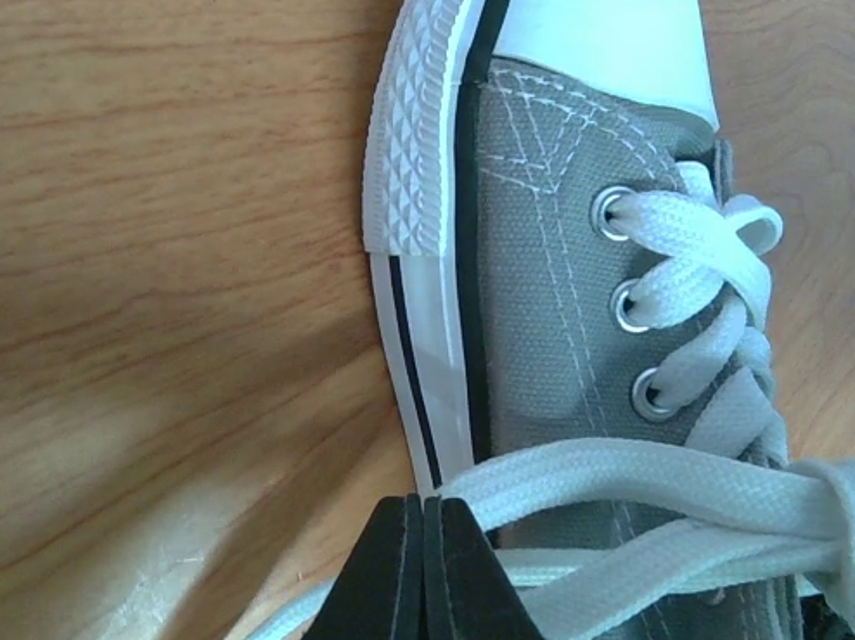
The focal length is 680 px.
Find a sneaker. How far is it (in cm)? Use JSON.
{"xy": [573, 282], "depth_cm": 11.2}
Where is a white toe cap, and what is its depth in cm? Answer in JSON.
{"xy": [604, 6], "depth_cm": 11.9}
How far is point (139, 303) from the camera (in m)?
0.11
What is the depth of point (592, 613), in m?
0.10
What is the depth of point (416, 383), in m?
0.13
